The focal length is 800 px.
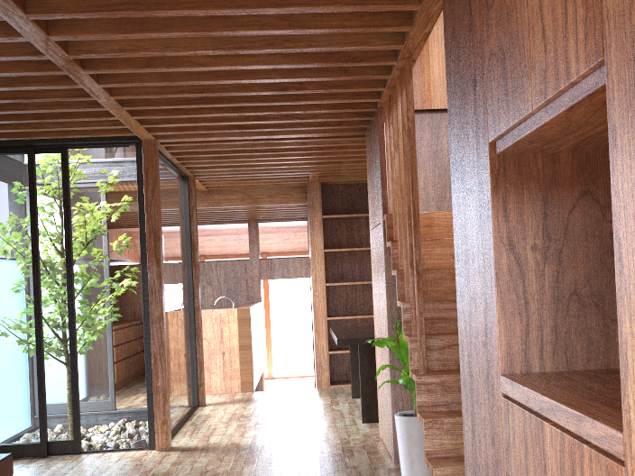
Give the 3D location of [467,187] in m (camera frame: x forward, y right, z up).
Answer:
(2.50, 0.47, 0.16)

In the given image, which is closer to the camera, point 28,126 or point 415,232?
point 415,232

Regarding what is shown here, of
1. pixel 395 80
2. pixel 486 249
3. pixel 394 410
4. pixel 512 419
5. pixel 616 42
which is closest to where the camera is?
pixel 616 42

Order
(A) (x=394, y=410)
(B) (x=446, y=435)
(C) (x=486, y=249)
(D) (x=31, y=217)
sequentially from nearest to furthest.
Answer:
(C) (x=486, y=249) → (B) (x=446, y=435) → (A) (x=394, y=410) → (D) (x=31, y=217)

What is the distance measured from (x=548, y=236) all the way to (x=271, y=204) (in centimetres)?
727

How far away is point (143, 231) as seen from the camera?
19.7ft

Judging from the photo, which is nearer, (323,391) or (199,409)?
(199,409)

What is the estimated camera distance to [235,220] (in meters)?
11.4

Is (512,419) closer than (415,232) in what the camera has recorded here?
Yes

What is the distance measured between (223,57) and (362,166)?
396 centimetres

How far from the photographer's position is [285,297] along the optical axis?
44.5 ft

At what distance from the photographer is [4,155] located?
19.7ft

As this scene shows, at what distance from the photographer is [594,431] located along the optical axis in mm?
1454

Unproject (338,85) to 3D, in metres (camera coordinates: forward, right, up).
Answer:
(4.66, 0.12, 0.88)

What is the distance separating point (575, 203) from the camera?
2.20 metres

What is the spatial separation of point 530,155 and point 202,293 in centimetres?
946

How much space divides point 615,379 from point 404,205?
8.30 ft

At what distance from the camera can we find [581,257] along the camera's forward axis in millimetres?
2194

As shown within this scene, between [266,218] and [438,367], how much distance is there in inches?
291

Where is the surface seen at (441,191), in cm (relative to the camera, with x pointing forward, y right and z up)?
(615, 96, 36)

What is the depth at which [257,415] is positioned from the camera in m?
7.25

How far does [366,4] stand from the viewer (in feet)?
10.7

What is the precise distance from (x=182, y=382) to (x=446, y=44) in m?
5.12
